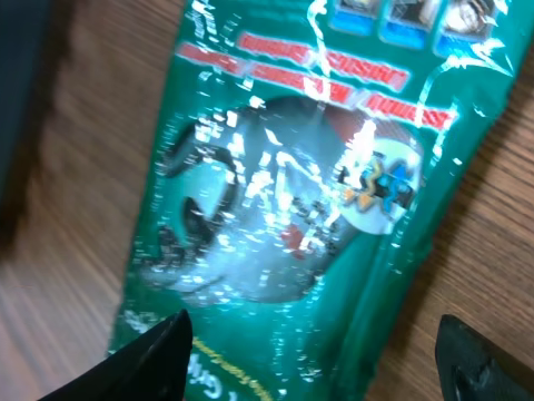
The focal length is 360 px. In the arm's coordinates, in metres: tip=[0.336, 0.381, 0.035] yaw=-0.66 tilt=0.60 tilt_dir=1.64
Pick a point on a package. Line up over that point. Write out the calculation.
Package: pixel (294, 201)
Going straight down, the gripper lands at: (351, 302)
Gap right in the picture ≈ -0.021 m
Gap up in the picture ≈ 0.034 m
Picture right, in the arm's axes = (cos(yaw), sin(yaw)) = (cos(-0.66), sin(-0.66)) = (0.790, -0.613)
Picture up, in the arm's axes = (-sin(yaw), cos(yaw)) = (0.613, 0.790)
Move = gap right × picture right + gap up × picture up = -0.021 × (0.790, -0.613) + 0.034 × (0.613, 0.790) = (0.004, 0.040) m
Goal = tip + move = (0.336, 0.381) + (0.004, 0.040) = (0.340, 0.421) m
Length of the move = √(0.004² + 0.040²) = 0.040 m
Lined up before moving (within 0.02 m)? 0.040 ≥ 0.02, so no
